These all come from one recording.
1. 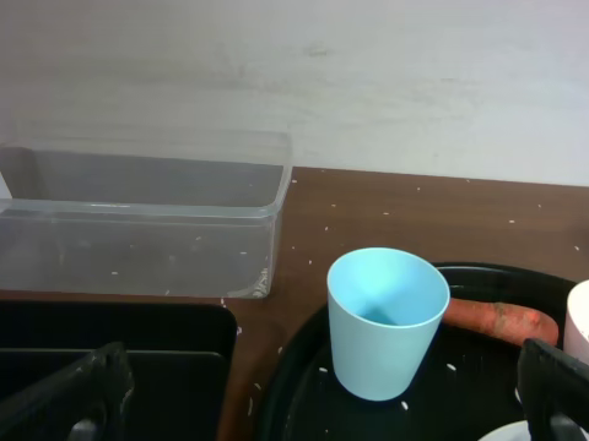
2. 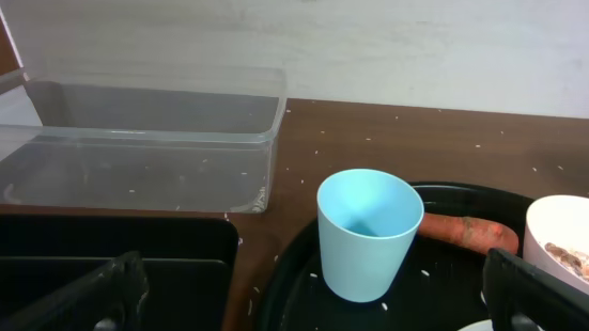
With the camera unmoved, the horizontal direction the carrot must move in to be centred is left.
